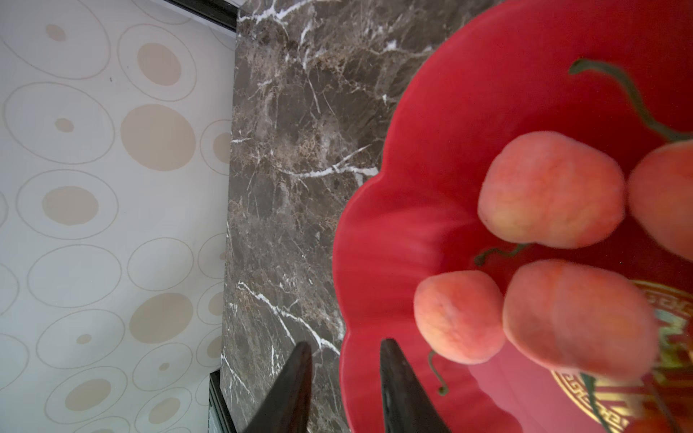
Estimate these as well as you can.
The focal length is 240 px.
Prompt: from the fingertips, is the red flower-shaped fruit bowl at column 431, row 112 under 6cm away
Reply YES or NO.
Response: NO.

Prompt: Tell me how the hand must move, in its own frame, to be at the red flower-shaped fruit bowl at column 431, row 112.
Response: Right: 3.7cm / up: 7.8cm / forward: 5.3cm.

